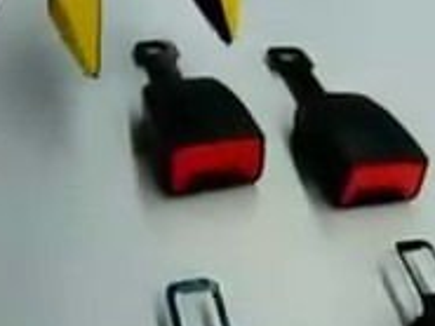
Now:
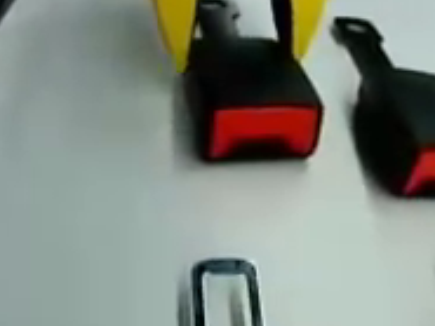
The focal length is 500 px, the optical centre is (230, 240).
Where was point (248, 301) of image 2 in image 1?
[216, 311]
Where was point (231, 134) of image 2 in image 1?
[188, 169]
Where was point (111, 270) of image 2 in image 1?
[97, 296]
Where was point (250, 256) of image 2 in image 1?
[213, 274]
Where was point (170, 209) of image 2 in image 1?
[140, 239]
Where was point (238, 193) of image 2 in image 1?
[197, 218]
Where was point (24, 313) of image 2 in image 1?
out of view
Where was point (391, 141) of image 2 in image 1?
[328, 159]
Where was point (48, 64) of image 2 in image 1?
[12, 115]
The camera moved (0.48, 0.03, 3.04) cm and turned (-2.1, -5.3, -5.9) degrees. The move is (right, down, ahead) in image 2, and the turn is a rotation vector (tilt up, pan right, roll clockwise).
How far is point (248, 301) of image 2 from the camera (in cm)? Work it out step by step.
Same point in image 1: (216, 311)
Lens distortion: small
With the camera's turn undone = (216, 311) rotated by (2.1, 5.3, 5.9) degrees = (256, 293)
Shift in x = 256 - 248 = 8 px, too small to triangulate
Depth: about 17.2 cm
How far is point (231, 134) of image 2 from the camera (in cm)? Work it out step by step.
Same point in image 1: (188, 169)
Lens distortion: small
With the camera's turn undone = (188, 169) rotated by (2.1, 5.3, 5.9) degrees = (243, 149)
Shift in y = 149 - 134 = 15 px
Pixels from centre = 149 - 240 = -91 px
Depth = (focal length * move down - pixels from centre * move ahead) / shift = (500 * 0.03 - (-91) * 3.04) / 15 = (15 - (-276.64)) / 15 = 291.64 / 15 = 19.4 cm
